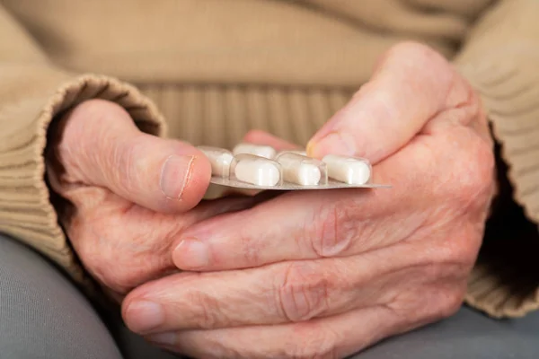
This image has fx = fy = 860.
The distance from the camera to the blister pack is 33.5 cm.
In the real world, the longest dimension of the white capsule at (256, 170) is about 1.9 cm.
